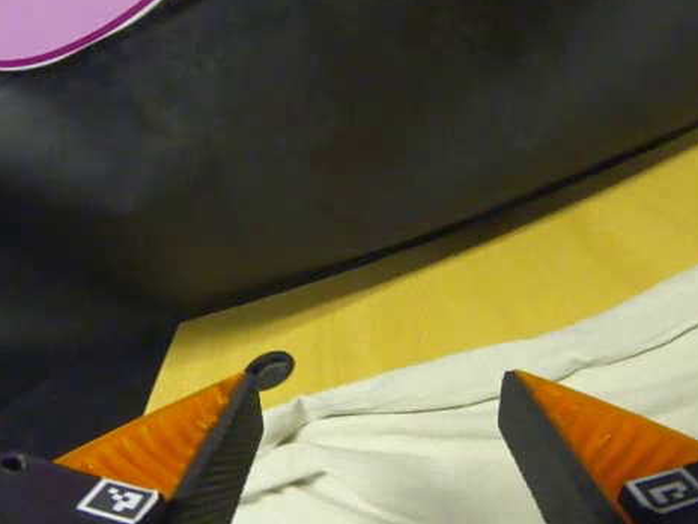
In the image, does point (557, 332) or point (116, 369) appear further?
point (116, 369)

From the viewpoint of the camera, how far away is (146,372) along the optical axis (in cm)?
55.7

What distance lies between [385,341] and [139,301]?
0.963 feet

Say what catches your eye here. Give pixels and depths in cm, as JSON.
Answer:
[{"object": "pale trousers", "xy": [623, 374], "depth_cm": 26.8}, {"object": "wooden table", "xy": [563, 238], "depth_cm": 42.9}]

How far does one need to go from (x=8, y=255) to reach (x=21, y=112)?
0.184 m

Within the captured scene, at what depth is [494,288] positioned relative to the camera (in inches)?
16.47

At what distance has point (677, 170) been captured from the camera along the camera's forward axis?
1.409 feet

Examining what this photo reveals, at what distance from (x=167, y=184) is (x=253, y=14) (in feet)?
0.638

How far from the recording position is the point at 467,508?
9.42 inches

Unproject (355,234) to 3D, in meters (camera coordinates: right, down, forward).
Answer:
(0.007, -0.032, 0.486)

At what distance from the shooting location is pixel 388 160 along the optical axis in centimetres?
44.4

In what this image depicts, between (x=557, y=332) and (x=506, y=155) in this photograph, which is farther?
(x=506, y=155)

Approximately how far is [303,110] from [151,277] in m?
0.269

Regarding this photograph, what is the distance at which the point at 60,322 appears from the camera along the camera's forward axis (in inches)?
19.59

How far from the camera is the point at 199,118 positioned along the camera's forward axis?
1.264 feet

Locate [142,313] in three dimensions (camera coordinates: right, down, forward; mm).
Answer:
(-244, 79, 536)

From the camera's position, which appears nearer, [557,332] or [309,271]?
[557,332]

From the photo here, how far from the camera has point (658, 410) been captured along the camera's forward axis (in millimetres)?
231
